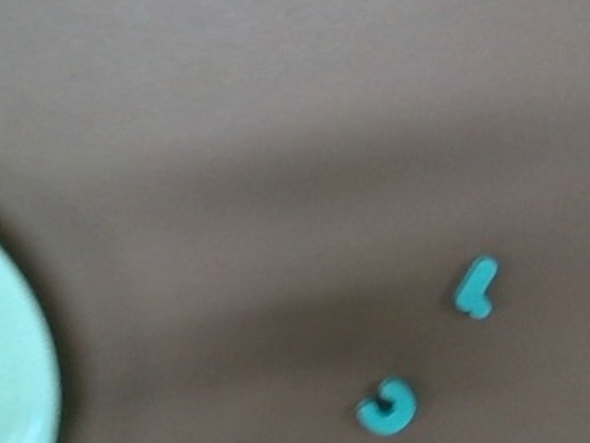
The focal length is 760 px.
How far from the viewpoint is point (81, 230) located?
33.4 cm

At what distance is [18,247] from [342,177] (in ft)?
0.47

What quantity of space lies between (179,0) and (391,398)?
7.81 inches

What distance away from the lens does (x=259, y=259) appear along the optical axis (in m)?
0.34

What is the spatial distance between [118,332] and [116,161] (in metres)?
0.08

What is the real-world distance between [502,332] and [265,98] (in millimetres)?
152

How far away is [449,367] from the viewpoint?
35.1 cm

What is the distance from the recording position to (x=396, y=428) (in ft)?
1.14

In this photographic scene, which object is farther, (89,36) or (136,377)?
(136,377)

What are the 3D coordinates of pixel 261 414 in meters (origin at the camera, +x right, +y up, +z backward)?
(-0.015, -0.089, -0.353)

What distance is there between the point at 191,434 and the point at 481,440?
136mm

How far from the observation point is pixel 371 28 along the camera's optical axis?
0.32 metres

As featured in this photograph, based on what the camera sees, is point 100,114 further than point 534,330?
No

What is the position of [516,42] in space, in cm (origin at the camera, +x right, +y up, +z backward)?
(9.6, 7.8, -32.2)

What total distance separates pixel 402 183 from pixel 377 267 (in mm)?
40

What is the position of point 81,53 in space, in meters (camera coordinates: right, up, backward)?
(-0.088, 0.070, -0.320)

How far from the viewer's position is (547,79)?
32.5 cm

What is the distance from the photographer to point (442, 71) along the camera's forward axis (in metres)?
0.32

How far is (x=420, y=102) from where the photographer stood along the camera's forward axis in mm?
327

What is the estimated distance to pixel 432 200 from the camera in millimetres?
335

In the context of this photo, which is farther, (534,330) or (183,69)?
(534,330)
